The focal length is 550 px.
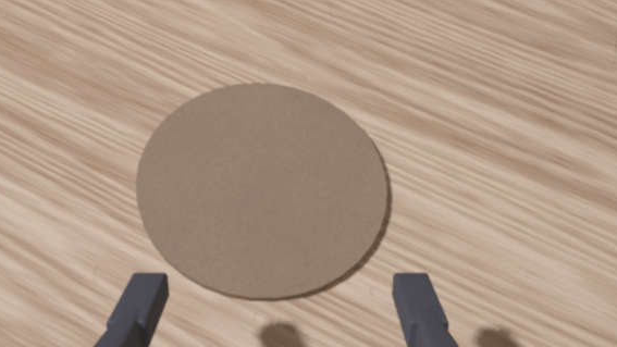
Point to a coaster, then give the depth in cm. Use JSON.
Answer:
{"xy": [261, 191], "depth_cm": 21.4}

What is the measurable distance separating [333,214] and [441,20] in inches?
5.30

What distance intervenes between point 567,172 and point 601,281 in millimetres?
50

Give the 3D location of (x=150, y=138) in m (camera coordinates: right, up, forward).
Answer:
(-0.063, 0.014, 0.221)

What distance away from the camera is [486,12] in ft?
0.97

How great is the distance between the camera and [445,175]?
0.23 m

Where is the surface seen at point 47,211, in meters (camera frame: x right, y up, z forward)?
(-0.097, -0.014, 0.203)

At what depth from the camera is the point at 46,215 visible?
202 mm

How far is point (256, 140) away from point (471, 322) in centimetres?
10.9

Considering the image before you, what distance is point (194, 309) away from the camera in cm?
19.1

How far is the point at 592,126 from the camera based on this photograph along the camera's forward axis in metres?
0.26

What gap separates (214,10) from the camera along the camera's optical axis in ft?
0.89

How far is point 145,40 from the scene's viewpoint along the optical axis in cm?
25.4

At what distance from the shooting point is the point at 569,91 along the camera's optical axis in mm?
271

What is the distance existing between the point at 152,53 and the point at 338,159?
0.326ft

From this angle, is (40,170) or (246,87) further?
(246,87)
